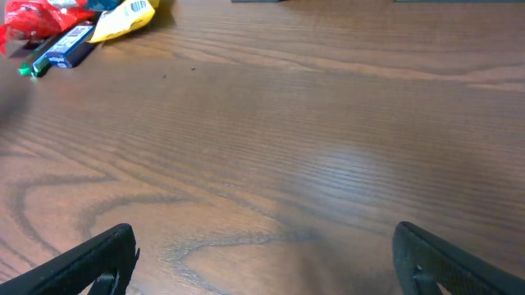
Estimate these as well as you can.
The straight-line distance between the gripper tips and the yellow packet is 15.6 inches.
